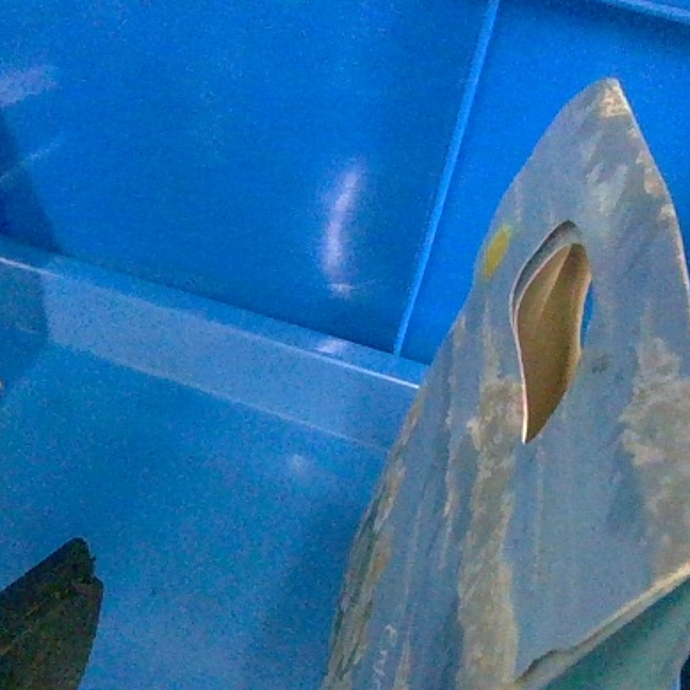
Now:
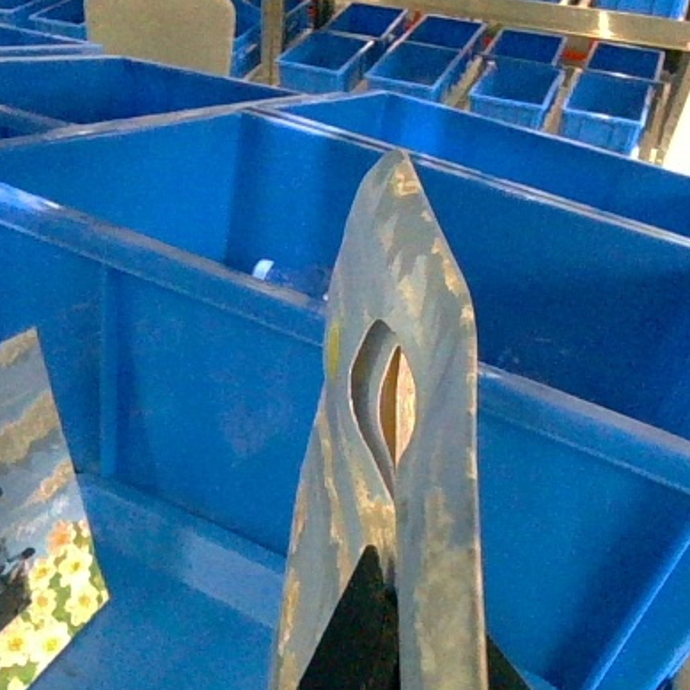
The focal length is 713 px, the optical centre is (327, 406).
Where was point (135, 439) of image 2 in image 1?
[0, 162]
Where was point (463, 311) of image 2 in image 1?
moved
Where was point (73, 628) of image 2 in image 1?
out of view
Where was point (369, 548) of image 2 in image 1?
on the gripper
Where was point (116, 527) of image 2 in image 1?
[0, 298]
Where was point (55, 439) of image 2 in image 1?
out of view
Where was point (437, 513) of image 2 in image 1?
moved
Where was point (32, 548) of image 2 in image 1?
out of view
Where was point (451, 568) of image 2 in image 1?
moved
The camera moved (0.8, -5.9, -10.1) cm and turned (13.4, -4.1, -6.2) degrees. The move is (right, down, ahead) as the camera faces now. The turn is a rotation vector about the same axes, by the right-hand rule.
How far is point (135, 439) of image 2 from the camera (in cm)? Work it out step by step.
Match in image 1: (0, 162)
Lens distortion: small
Corrected for the turn = (0, 162) rotated by (-13.4, 4.1, 6.2) degrees = (93, 313)
Shift in y = 313 - 439 = -126 px
Pixels from centre = 313 - 406 = -93 px
Depth = (focal length × move down - pixels from centre × move ahead) / shift = (713 × (-5.9) - (-93) × (-10.1)) / (-126) = (-4206.7 - 939.3) / (-126) = -5146 / (-126) = 40.8 cm
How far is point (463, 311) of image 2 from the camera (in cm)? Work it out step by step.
Match in image 1: it moved, so can't triangulate
Estimated depth ≈ 8.1 cm
